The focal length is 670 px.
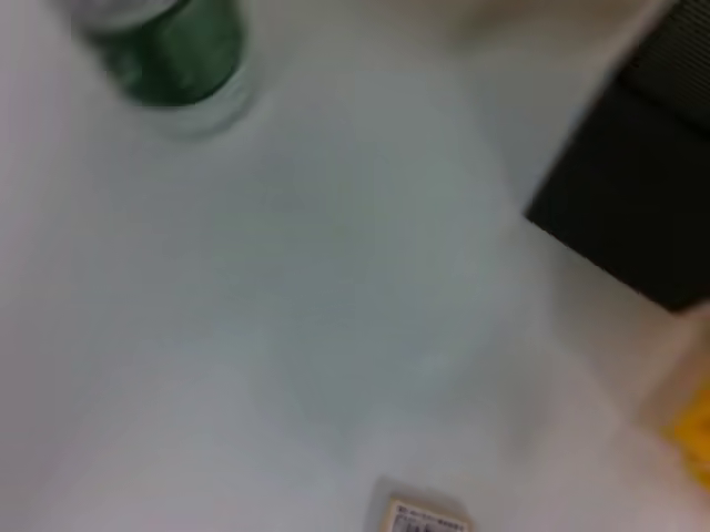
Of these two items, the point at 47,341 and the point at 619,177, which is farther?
the point at 47,341

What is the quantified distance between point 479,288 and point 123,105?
0.171m

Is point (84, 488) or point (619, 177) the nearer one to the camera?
point (619, 177)

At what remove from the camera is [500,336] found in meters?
0.260

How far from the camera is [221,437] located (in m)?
0.256

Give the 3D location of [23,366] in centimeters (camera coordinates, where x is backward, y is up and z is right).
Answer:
(-26.7, -3.9, -13.3)

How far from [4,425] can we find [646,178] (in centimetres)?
24.5

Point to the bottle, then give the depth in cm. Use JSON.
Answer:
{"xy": [168, 57], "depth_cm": 22.7}

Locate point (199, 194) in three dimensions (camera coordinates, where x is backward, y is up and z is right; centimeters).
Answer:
(-28.1, 3.0, -6.8)

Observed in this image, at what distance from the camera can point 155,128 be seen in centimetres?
28.8

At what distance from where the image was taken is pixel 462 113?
284 mm

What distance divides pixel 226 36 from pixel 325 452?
6.15 inches

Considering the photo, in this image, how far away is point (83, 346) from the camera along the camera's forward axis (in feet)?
0.877

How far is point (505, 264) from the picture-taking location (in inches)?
10.51

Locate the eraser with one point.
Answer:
[427,519]

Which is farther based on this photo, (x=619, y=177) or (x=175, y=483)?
(x=175, y=483)

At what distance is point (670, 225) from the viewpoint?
0.203 meters

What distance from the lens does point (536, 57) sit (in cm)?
28.9

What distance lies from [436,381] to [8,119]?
0.214 m
